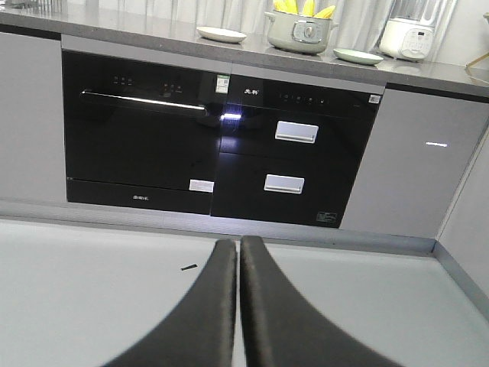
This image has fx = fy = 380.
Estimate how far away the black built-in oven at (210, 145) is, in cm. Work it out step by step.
Actual size: about 115.2 cm
Endpoints: (65, 125), (357, 166)
Apparent size = sqrt((357 - 65)^2 + (166 - 125)^2) = 295 px
Depth = focal length * actual size / apparent size = 380 * 115.2 / 295 = 148.4 cm
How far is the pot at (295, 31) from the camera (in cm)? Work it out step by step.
Actual size: about 22.7 cm
Endpoints: (270, 28), (328, 37)
Apparent size = sqrt((328 - 270)^2 + (37 - 28)^2) = 59 px
Depth = focal length * actual size / apparent size = 380 * 22.7 / 59 = 146.2 cm
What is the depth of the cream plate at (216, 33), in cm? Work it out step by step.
Actual size: about 17.9 cm
Endpoints: (197, 31), (245, 38)
Apparent size = sqrt((245 - 197)^2 + (38 - 31)^2) = 49 px
Depth = focal length * actual size / apparent size = 380 * 17.9 / 49 = 138.8 cm
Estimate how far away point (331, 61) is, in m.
1.419
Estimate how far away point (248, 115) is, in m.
1.441
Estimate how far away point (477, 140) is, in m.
1.548
